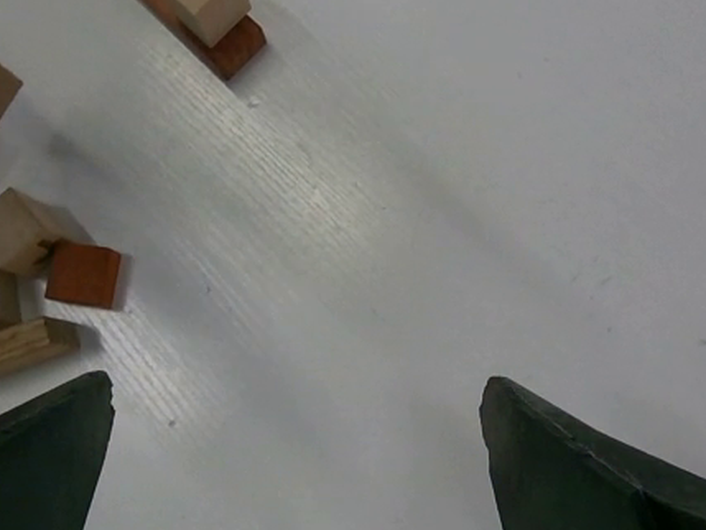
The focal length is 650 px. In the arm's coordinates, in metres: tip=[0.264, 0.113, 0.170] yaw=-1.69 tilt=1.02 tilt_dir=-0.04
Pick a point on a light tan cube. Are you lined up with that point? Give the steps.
Light tan cube: pixel (17, 229)
Going straight down, the gripper lands at: (350, 396)
Error right in the picture ≈ -0.157 m
Error up in the picture ≈ 0.078 m
Picture right, in the arm's axes = (cos(yaw), sin(yaw)) = (cos(-1.69), sin(-1.69)) = (-0.119, -0.993)
Picture up, in the arm's axes = (-sin(yaw), cos(yaw)) = (0.993, -0.119)
Move = error right * picture right + error up * picture up = -0.157 * (-0.119, -0.993) + 0.078 * (0.993, -0.119) = (0.096, 0.147) m
Goal = tip + move = (0.264, 0.113) + (0.096, 0.147) = (0.360, 0.260) m
Length of the move = sqrt(0.096^2 + 0.147^2) = 0.176 m
Lined up (within 0.02 m)? 0.176 >= 0.02, so no
